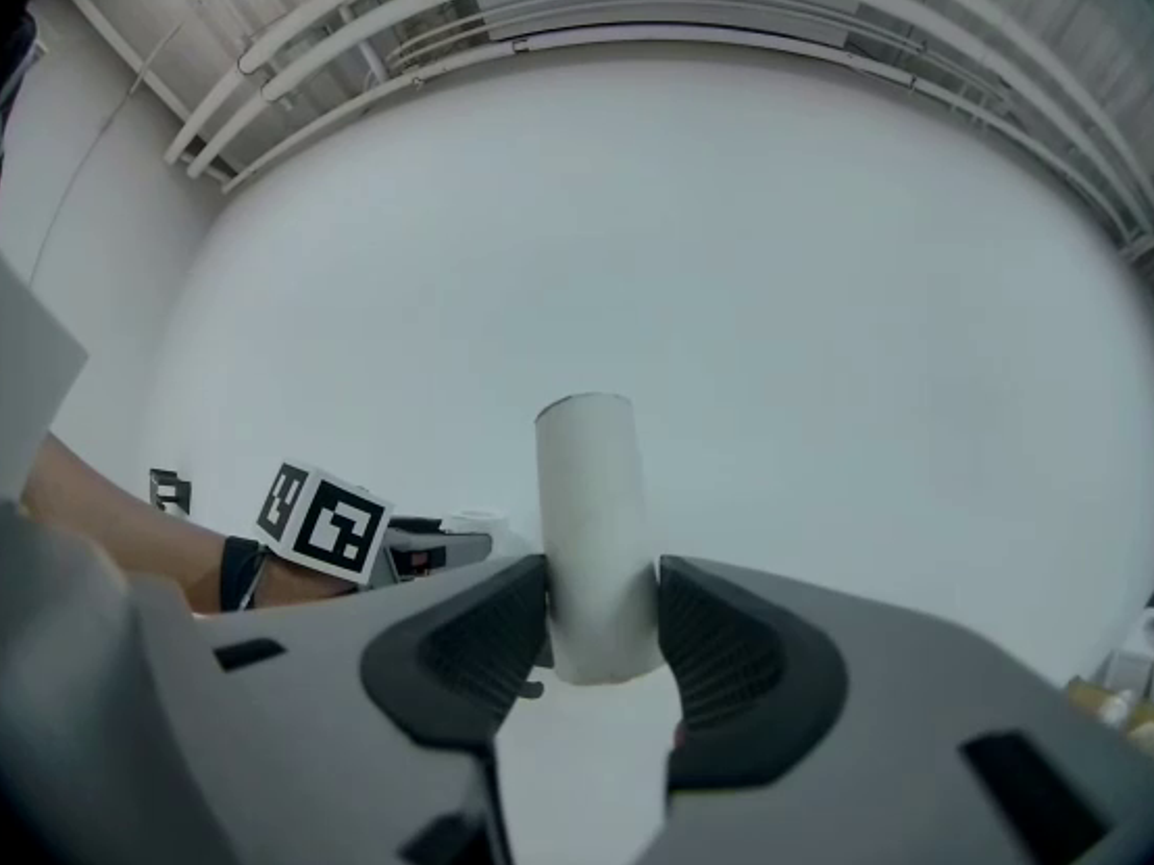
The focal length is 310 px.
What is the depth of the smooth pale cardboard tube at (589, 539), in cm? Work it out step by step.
Real span ≈ 4.1 cm
Edge pixels: (541, 543), (651, 534)
Span in the image = √((651 - 541)² + (543 - 534)²) = 110 px
Depth = focal length × real span / span in the image = 310 × 4.1 / 110 = 11.6 cm
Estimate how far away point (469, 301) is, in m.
0.463
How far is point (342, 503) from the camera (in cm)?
16.2
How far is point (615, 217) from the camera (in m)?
0.478
